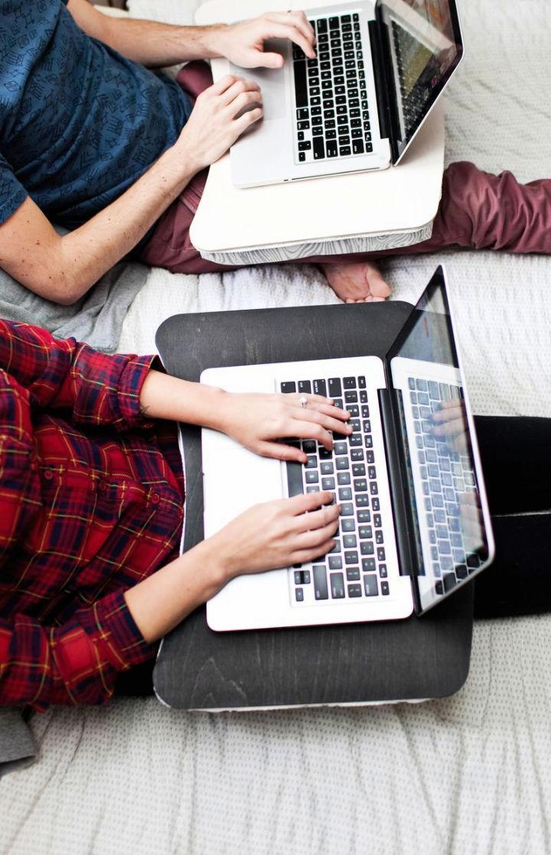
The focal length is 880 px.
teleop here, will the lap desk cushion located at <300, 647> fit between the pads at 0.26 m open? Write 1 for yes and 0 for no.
0

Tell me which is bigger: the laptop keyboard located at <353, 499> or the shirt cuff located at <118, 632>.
The laptop keyboard, I'd say.

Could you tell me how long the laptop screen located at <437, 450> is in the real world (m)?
0.359 m, roughly.

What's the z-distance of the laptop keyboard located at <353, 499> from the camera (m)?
Roughly 1.065 m from the viewpoint.

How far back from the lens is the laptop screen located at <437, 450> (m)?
I'd estimate 0.992 m.

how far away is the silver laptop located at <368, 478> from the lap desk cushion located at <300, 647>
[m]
0.217 m or so.

